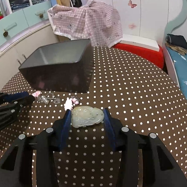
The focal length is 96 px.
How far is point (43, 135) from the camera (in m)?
0.068
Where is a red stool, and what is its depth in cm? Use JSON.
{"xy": [139, 52], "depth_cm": 98.8}
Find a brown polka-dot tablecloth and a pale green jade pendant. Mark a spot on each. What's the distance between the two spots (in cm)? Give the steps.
Brown polka-dot tablecloth: pixel (134, 87), depth ≈ 16.5 cm
Pale green jade pendant: pixel (87, 116), depth ≈ 11.6 cm
Gap in the image plane ≈ 9.9 cm
Depth gap = 16.5 - 11.6 = 4.9 cm
Total distance = √(gap in the image plane² + depth gap²) = √(9.9² + 4.9²) = 11.0 cm
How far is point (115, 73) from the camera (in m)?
0.197
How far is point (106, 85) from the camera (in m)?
0.181
